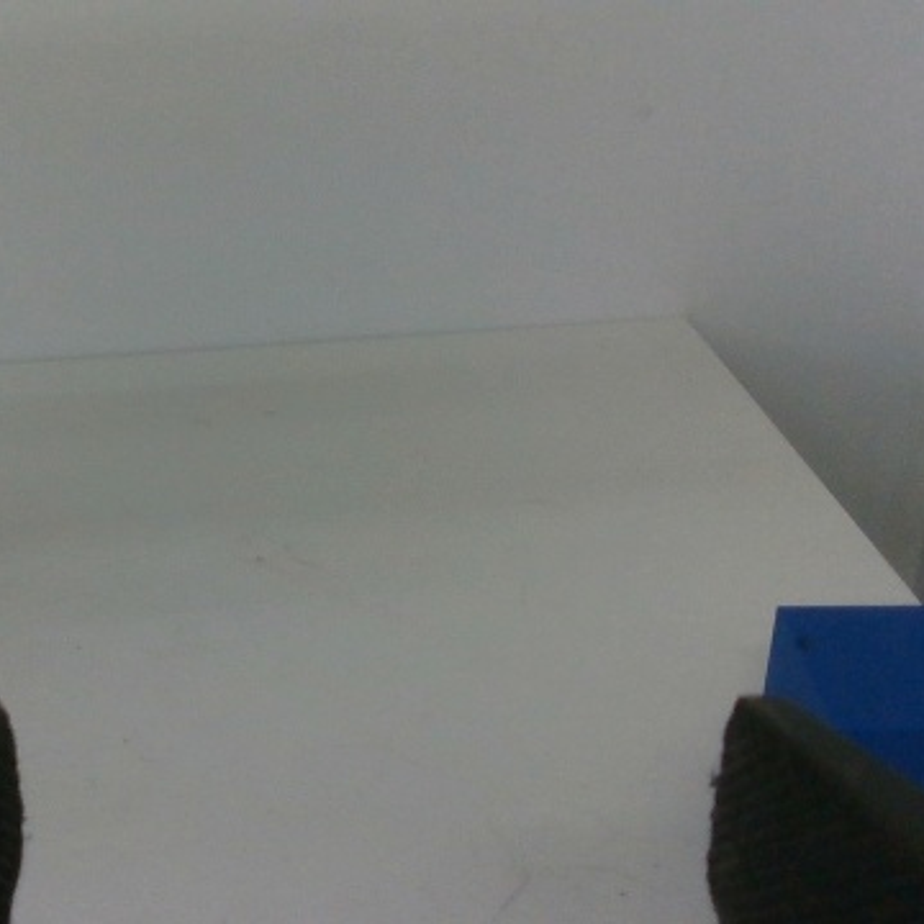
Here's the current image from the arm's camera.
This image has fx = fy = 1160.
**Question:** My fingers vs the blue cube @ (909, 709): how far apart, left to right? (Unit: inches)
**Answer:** About 5.5 in to the right, I think.

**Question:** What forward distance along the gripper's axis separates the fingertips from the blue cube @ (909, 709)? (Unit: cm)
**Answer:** About 14.5 cm, forward only.

